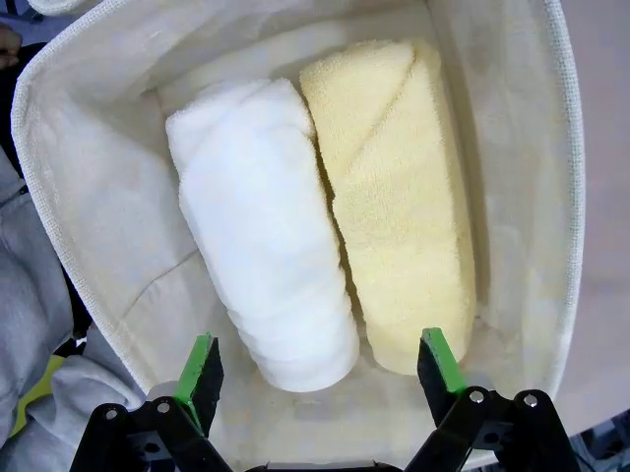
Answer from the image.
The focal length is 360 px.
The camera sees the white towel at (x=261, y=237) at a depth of 0.201 m.
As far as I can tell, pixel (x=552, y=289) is 0.143 m from the camera.
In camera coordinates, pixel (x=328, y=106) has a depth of 0.171 m.
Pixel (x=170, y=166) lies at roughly 0.222 m from the camera.
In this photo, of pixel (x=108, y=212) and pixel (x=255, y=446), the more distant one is pixel (x=255, y=446).
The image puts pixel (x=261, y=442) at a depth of 0.235 m.
